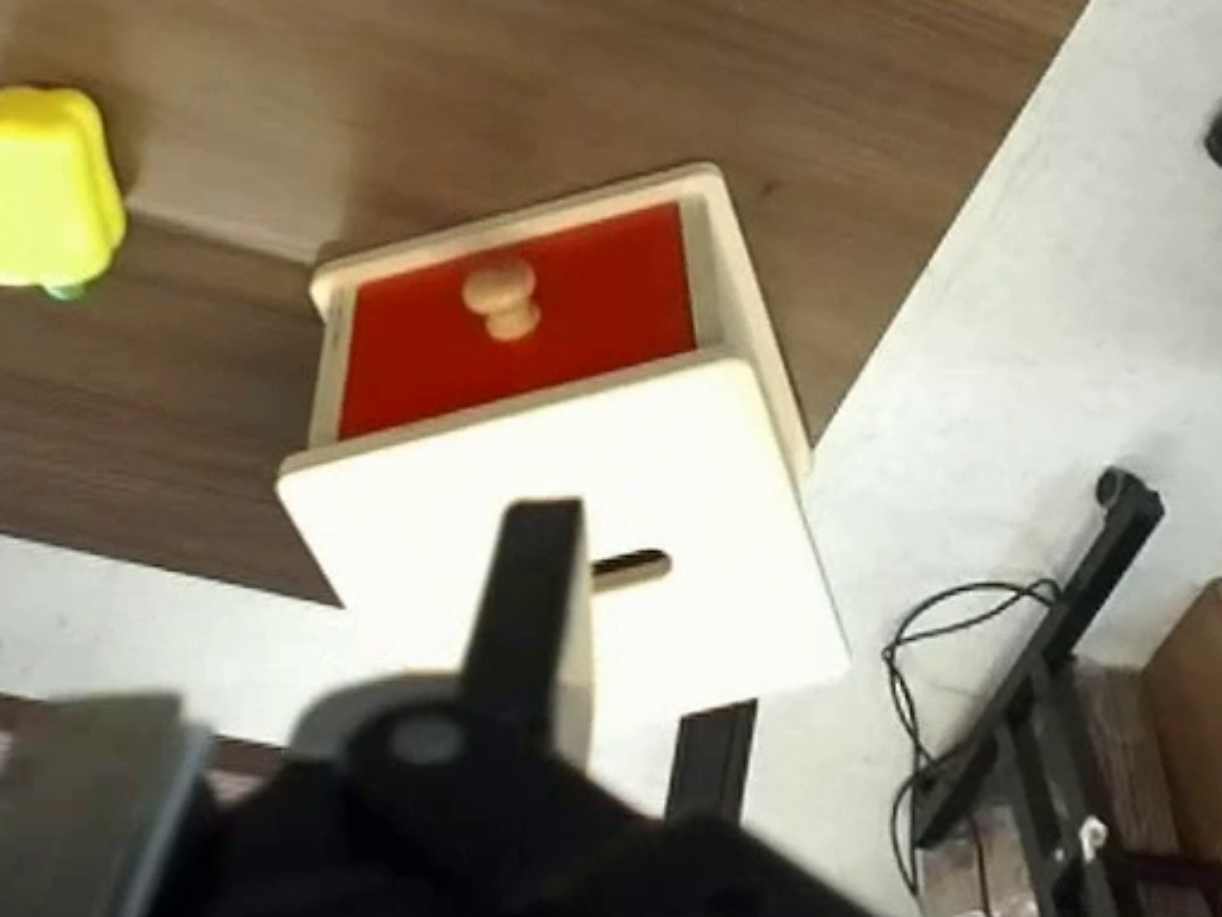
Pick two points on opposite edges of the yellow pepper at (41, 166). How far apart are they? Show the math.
Actual span ≈ 6.3 cm
Opposite edges: (38, 90), (48, 294)
Apparent span = √((48 − 38)² + (294 − 90)²) = 204 px
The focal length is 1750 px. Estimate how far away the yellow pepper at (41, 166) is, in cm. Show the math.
Depth = focal length × actual span / apparent span = 1750 × 6.3 / 204 = 54.0 cm
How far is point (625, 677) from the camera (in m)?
0.600
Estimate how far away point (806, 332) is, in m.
0.644
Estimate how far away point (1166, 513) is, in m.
1.847
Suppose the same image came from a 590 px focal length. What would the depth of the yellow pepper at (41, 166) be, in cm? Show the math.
Depth = focal length × actual span / apparent span = 590 × 6.3 / 204 = 18.2 cm
